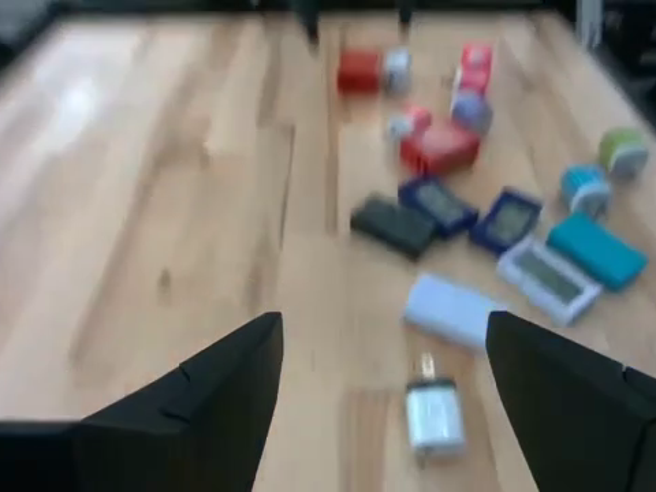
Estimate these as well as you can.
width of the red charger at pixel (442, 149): 0.069 m
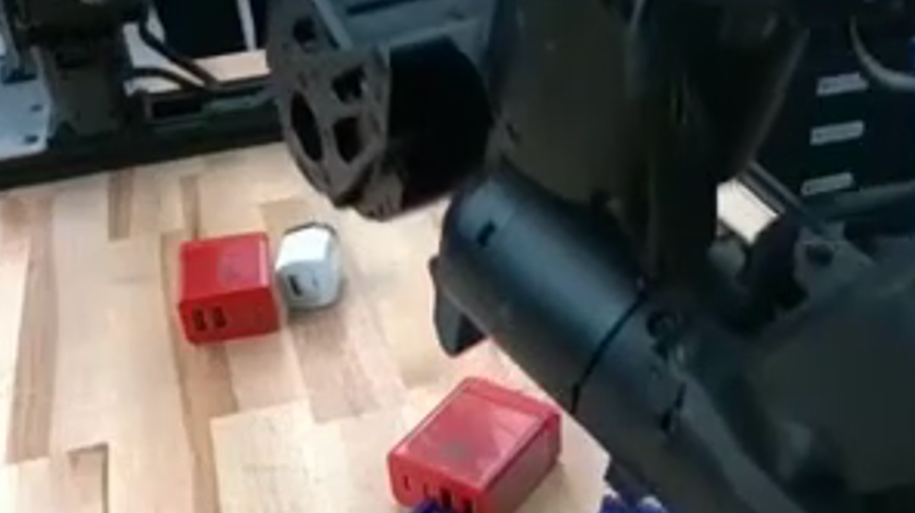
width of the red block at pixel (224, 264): 0.042 m
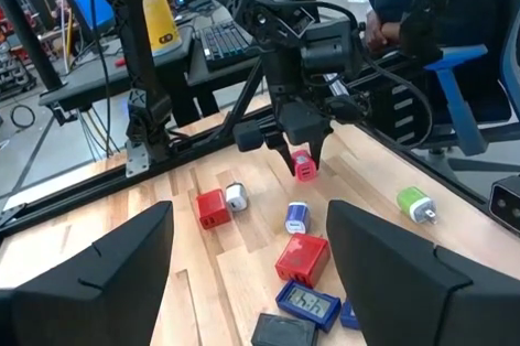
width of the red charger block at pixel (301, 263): 0.049 m
